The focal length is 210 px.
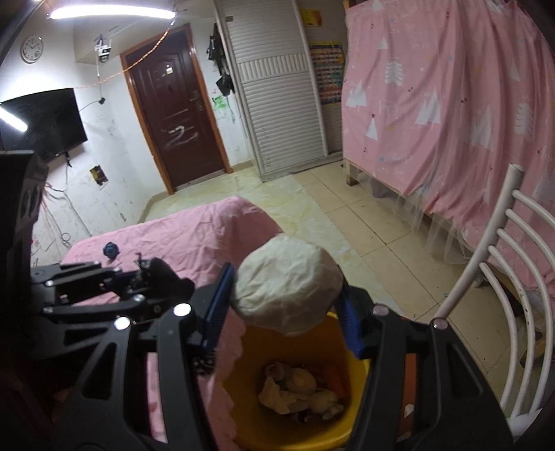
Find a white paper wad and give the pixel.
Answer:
(288, 283)

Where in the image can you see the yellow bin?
(239, 375)

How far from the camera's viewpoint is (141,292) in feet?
0.379

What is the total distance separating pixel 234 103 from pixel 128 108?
133.6 cm

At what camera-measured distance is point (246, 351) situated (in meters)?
0.323

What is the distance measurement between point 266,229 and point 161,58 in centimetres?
262.5

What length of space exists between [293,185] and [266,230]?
1605mm

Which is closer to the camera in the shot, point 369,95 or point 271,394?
point 271,394

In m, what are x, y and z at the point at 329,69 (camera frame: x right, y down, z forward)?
(0.481, -1.504, 1.738)

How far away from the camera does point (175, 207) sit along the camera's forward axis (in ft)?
7.195

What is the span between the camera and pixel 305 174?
83.98 inches

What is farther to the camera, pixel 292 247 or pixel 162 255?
pixel 162 255

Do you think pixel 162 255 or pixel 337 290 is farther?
pixel 162 255

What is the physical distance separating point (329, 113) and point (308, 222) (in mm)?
1254

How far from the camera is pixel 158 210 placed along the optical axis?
7.382ft

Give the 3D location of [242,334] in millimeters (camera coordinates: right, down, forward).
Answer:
(-54, 160, 263)

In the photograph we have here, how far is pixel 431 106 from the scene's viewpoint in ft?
2.530

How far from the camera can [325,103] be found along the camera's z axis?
192.6 centimetres

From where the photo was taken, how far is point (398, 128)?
1030 millimetres
